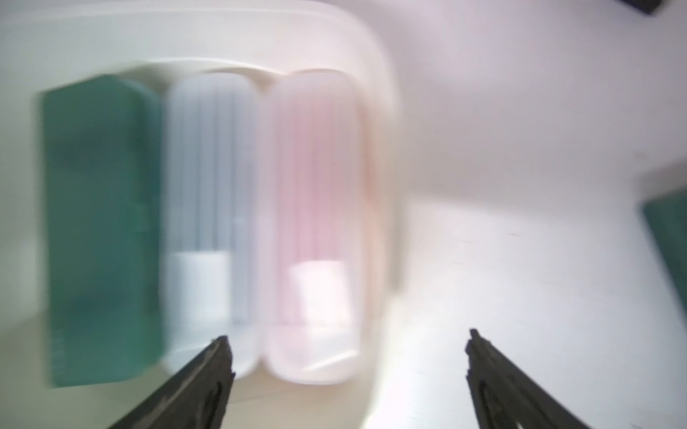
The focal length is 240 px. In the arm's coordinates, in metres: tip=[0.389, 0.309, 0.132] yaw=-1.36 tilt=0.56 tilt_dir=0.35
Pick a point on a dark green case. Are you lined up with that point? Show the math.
Dark green case: pixel (101, 115)
Going straight down, the gripper lands at: (356, 287)
Error right in the image ≈ -0.188 m
Error up in the image ≈ 0.125 m
Image right, in the arm's axes = (cos(yaw), sin(yaw)) = (cos(-1.36), sin(-1.36)) = (0.209, -0.978)
Image up, in the arm's axes = (-sin(yaw), cos(yaw)) = (0.978, 0.209)
Move = error right × image right + error up × image up = -0.188 × (0.209, -0.978) + 0.125 × (0.978, 0.209) = (0.083, 0.210) m
Goal = tip + move = (0.389, 0.309) + (0.083, 0.210) = (0.472, 0.519) m
Length of the move = √(0.083² + 0.210²) = 0.226 m
Lined up (within 0.02 m)? 0.226 ≥ 0.02, so no
